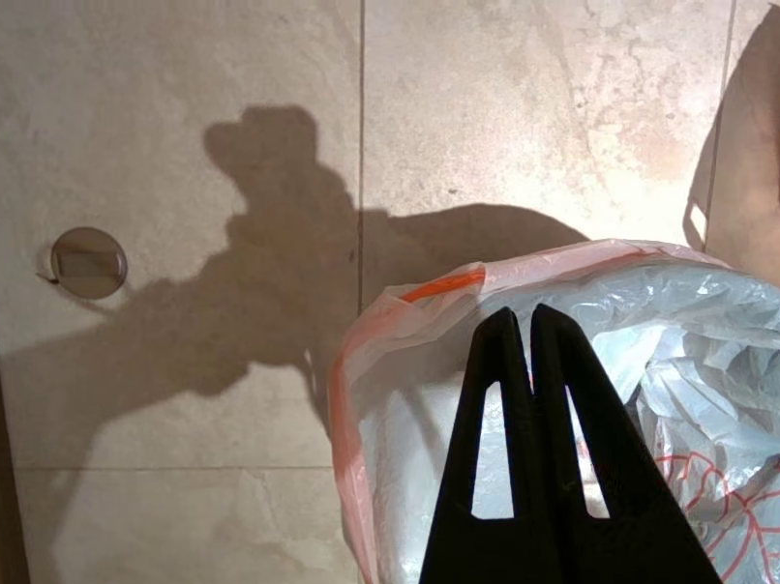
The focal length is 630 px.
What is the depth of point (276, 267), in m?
0.544
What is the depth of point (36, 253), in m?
0.526
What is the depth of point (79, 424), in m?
0.560
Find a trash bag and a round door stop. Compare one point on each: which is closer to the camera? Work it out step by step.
Trash bag: pixel (745, 457), depth ≈ 37.4 cm
Round door stop: pixel (87, 254), depth ≈ 52.9 cm
Comparison: 37.4 < 52.9
Closer: trash bag
